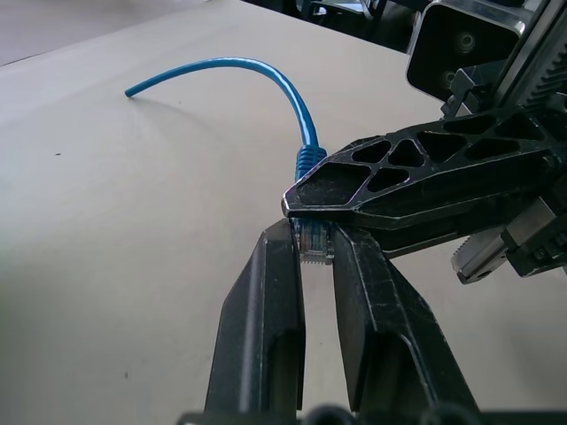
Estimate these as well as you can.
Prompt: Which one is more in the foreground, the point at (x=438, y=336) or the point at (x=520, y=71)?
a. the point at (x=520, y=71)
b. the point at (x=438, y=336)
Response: b

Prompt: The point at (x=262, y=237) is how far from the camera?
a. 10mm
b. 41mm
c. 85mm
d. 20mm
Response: c

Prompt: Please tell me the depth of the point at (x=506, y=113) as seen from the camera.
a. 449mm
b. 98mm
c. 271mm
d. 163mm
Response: b

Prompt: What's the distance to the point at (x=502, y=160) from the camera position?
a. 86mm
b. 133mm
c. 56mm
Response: a

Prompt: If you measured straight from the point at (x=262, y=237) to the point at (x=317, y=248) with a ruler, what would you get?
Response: 16mm

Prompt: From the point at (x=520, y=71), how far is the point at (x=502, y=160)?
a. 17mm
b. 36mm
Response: b

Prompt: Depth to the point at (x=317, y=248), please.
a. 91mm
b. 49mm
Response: a

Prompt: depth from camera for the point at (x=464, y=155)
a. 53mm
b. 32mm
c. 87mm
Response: c

